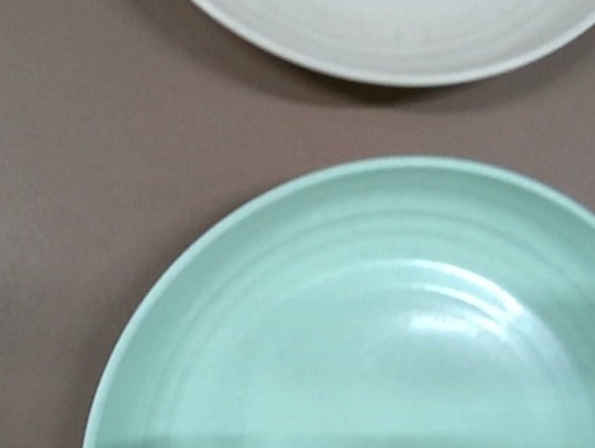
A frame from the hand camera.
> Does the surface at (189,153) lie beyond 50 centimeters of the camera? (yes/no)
no
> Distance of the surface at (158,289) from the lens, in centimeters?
Roughly 18.7 centimeters from the viewpoint.
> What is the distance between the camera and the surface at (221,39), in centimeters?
Roughly 22.5 centimeters.
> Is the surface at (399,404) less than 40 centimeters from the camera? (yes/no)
yes
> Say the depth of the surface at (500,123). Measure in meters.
It's 0.230 meters away.
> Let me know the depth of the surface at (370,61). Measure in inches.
8.4 inches.
